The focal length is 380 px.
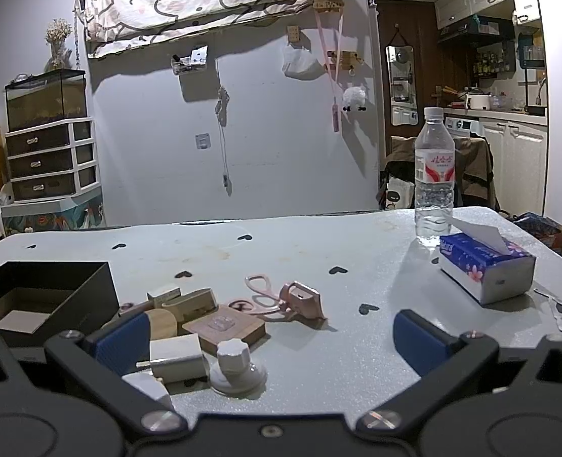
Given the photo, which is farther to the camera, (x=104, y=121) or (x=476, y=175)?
(x=104, y=121)

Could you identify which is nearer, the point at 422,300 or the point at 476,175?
the point at 422,300

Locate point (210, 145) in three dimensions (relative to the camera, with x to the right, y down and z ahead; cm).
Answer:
(-27.3, -32.4, 142.5)

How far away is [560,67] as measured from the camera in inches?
53.89

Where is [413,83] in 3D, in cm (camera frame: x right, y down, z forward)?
(128.1, -138.5, 327.8)

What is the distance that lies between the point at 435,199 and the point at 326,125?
867mm

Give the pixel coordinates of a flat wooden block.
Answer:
[227,332]

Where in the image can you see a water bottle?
(434, 182)

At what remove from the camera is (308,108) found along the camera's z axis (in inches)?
53.47

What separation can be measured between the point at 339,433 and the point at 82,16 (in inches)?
67.29

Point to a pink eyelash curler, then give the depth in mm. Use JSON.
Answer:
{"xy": [302, 302], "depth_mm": 413}

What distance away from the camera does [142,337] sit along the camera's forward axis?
12.0 cm

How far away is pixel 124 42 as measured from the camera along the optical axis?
49.48 inches

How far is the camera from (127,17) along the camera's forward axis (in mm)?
1224

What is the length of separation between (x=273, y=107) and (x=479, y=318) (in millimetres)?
1156

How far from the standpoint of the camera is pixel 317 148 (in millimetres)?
1403

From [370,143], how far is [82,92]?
3.905 feet

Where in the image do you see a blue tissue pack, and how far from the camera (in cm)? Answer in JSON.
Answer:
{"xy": [487, 268], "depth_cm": 39.6}

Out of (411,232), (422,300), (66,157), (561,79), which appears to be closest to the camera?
(422,300)

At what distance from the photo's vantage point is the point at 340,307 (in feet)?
1.496

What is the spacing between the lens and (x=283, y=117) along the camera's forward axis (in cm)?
137.5

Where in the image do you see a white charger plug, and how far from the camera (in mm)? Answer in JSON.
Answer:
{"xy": [176, 357], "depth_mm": 329}
